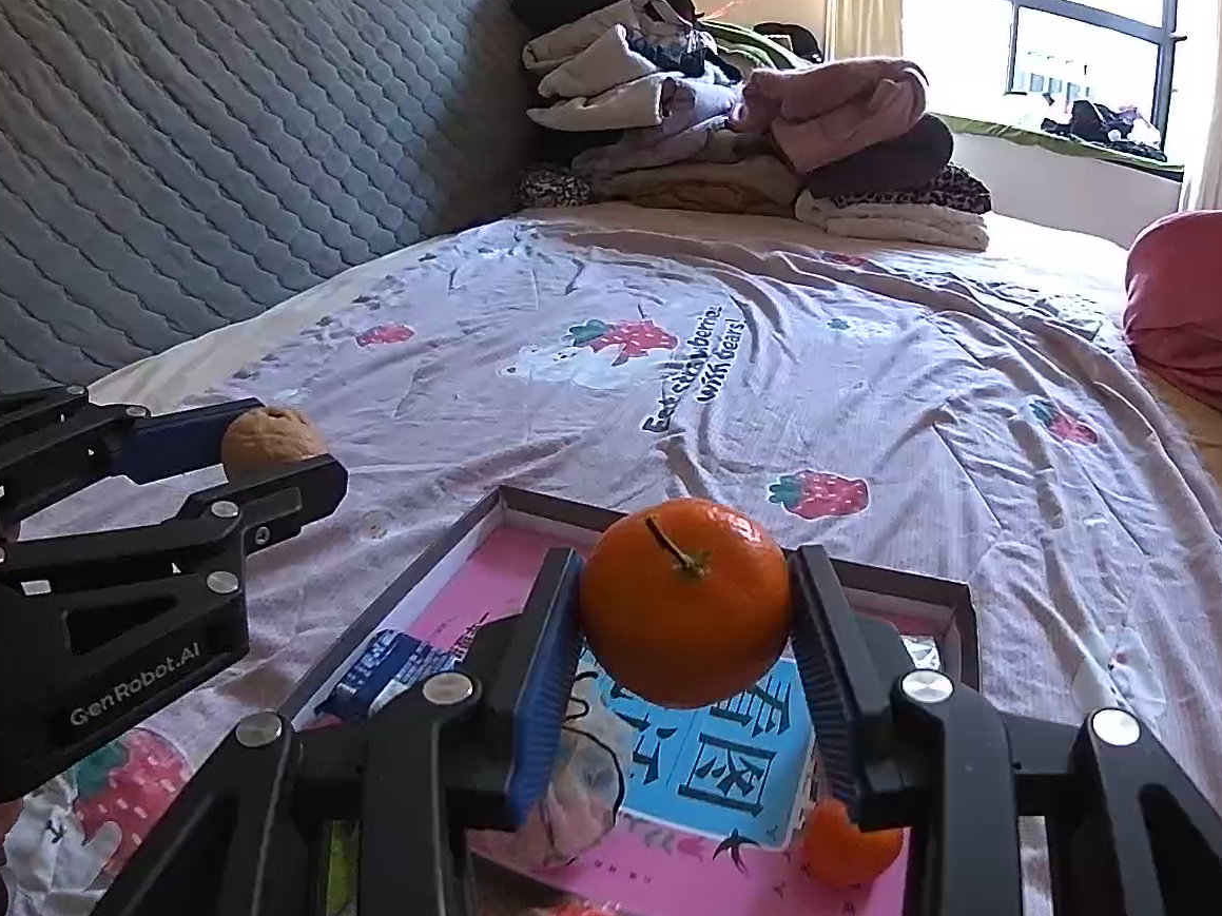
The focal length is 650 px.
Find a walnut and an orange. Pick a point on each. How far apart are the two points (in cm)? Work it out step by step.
Walnut: pixel (272, 439), depth ≈ 15.5 cm
Orange: pixel (686, 615), depth ≈ 9.9 cm
Gap across the image ≈ 11.9 cm
Depth gap = 15.5 - 9.9 = 5.6 cm
Straight-line distance = sqrt(gap across the image^2 + depth gap^2) = sqrt(11.9^2 + 5.6^2) = 13.2 cm
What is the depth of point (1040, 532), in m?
0.412
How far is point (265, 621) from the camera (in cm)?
30.7
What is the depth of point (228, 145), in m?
0.668
